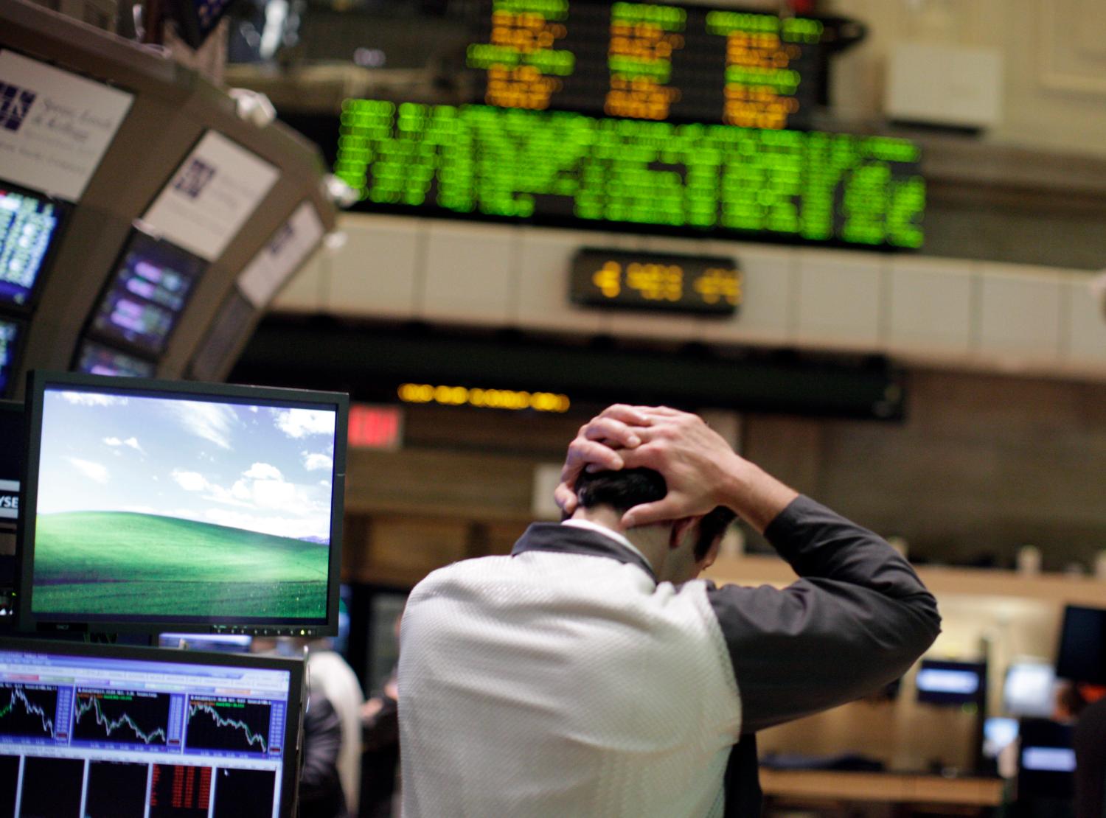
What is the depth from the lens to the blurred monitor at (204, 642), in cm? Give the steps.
Opposite edges: (158, 640), (251, 644)
Physical size across the line of sight ≈ 23.4 cm
Apparent size = √((251 − 158)² + (644 − 640)²) = 93 px
Focal length ≈ 1220 px
Distance = focal length × physical size / apparent size = 1220 × 23.4 / 93 = 307.0 cm
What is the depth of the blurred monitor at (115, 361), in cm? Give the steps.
Opposite edges: (78, 354), (154, 375)
Physical size across the line of sight ≈ 21.6 cm
Apparent size = √((154 − 78)² + (375 − 354)²) = 79 px
Distance = focal length × physical size / apparent size = 1220 × 21.6 / 79 = 333.6 cm
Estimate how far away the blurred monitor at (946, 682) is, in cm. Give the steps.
Opposite edges: (915, 682), (986, 684)
Physical size across the line of sight ≈ 39.6 cm
Apparent size = √((986 − 915)² + (684 − 682)²) = 71 px
Distance = focal length × physical size / apparent size = 1220 × 39.6 / 71 = 680.5 cm
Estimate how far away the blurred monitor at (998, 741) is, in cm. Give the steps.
Opposite edges: (995, 716), (995, 760)
Physical size across the line of sight ≈ 24.5 cm
Apparent size = 760 − 716 = 44 px
Distance = focal length × physical size / apparent size = 1220 × 24.5 / 44 = 679.3 cm
